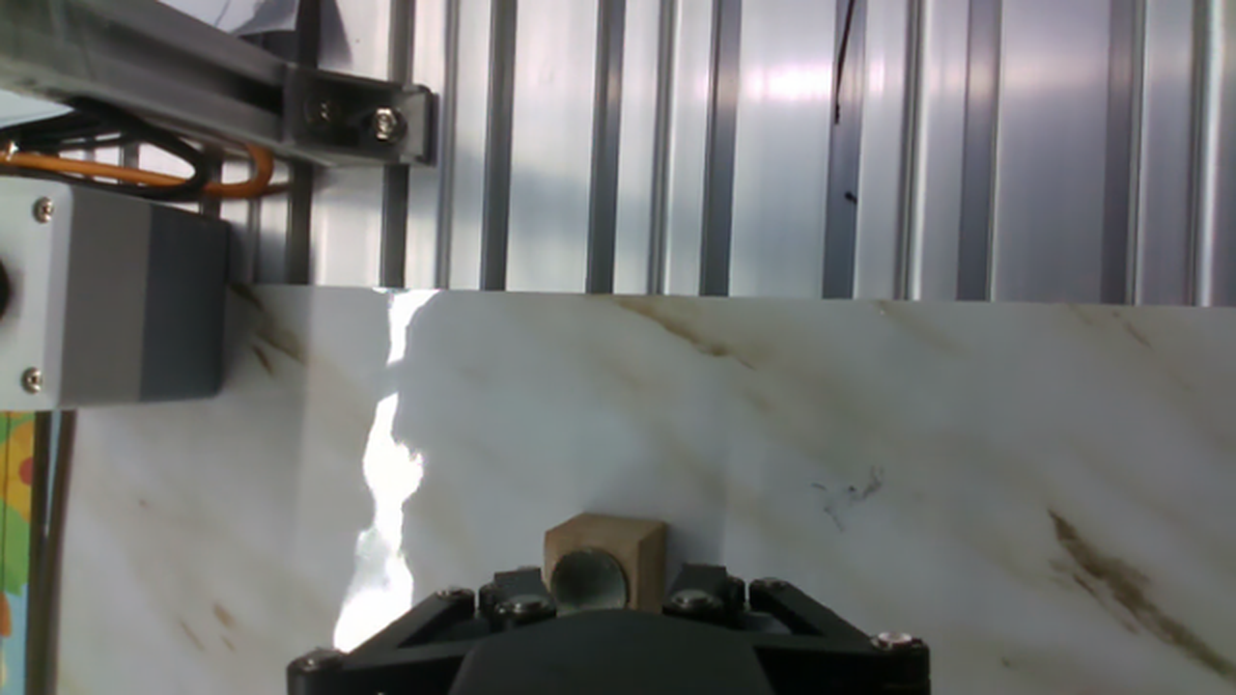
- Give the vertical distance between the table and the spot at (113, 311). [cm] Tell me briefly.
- It's 5.5 centimetres up.
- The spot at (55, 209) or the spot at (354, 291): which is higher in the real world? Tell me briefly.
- The spot at (55, 209) is higher.
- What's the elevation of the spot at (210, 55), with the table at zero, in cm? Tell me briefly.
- Its height is 7.2 centimetres.
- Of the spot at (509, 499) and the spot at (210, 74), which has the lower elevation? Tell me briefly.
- The spot at (509, 499) is lower.
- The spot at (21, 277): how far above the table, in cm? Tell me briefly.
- Its height is 7.5 centimetres.
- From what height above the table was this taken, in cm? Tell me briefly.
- It's 28.8 centimetres up.
